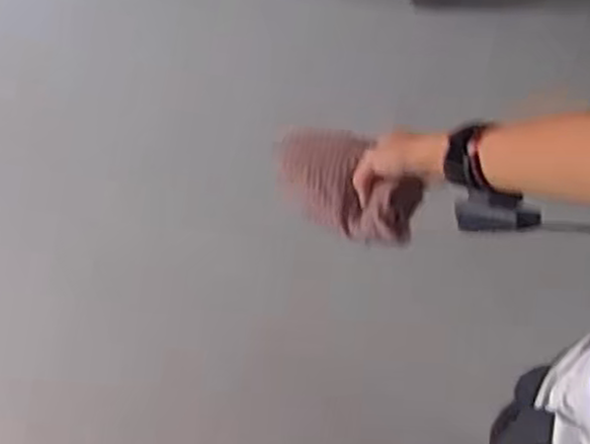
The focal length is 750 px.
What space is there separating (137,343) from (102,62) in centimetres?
71.5

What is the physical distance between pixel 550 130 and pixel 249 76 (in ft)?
4.684

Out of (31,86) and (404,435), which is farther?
(31,86)

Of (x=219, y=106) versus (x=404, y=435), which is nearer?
(x=404, y=435)

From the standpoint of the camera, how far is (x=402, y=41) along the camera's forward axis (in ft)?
6.184

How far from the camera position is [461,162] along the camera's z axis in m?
0.624

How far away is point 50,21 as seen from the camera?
74.75 inches

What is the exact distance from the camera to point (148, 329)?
5.972 ft

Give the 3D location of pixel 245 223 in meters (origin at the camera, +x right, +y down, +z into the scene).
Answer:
(-0.127, 0.004, 1.928)

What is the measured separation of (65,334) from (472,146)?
1403mm

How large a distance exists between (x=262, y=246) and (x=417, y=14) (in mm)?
685

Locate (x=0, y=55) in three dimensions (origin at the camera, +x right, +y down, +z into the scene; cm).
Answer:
(-74.2, -41.9, 188.7)

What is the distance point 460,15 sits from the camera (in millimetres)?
1831

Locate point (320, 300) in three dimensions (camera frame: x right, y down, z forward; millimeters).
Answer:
(61, 191, 1824)

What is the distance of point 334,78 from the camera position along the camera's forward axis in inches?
75.55

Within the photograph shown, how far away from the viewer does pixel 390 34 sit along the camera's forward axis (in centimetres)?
186.8

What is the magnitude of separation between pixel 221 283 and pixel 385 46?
718 mm

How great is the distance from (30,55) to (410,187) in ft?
4.838

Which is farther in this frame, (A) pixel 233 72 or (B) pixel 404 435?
(A) pixel 233 72

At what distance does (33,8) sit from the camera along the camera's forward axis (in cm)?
189.9

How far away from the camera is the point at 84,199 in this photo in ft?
6.244
